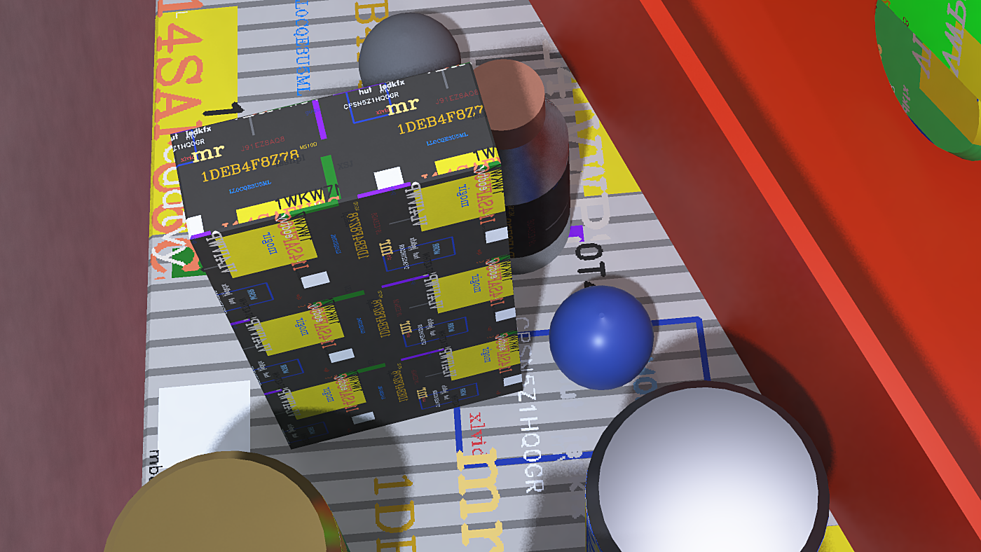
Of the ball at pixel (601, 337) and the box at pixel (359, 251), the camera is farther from the ball.
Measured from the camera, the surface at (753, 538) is 47.2 cm away.
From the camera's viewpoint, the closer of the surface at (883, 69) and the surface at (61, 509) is the surface at (883, 69).
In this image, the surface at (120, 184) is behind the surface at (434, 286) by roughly 98.1 cm.
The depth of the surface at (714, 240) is 58.4 cm.
